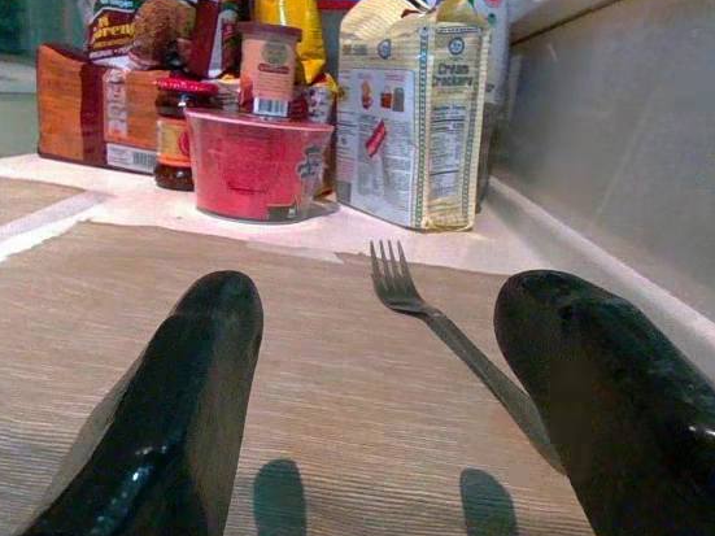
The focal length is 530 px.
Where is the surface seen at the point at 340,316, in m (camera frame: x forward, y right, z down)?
(0.276, -0.009, 0.025)

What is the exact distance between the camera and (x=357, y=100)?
0.506 metres

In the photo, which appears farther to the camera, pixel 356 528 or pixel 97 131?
pixel 97 131

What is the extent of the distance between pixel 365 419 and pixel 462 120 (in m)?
0.350

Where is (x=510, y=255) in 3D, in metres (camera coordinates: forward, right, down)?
(0.444, 0.129, -0.011)

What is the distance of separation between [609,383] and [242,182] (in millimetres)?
390

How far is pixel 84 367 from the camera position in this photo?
195 millimetres

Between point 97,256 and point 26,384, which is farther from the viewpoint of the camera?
point 97,256

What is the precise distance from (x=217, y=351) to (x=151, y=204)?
0.431 metres

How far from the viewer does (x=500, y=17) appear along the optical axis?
514mm

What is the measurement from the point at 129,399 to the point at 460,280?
31.0cm

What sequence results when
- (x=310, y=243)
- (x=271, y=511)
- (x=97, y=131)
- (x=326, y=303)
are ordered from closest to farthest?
(x=271, y=511) < (x=326, y=303) < (x=310, y=243) < (x=97, y=131)

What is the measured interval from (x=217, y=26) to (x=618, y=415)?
566mm

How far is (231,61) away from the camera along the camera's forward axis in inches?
21.95

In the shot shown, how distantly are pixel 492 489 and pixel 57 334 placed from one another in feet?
0.591

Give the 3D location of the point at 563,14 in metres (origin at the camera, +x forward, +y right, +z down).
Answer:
(0.444, 0.177, -0.217)

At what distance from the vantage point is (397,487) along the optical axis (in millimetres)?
165

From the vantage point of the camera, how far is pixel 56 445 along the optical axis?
0.530 feet

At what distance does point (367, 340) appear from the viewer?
25.2cm

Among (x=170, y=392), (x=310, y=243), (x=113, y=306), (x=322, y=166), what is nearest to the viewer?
(x=170, y=392)

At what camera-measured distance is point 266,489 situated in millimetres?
162

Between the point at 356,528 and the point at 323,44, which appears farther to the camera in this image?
the point at 323,44

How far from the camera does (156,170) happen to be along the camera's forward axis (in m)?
0.533
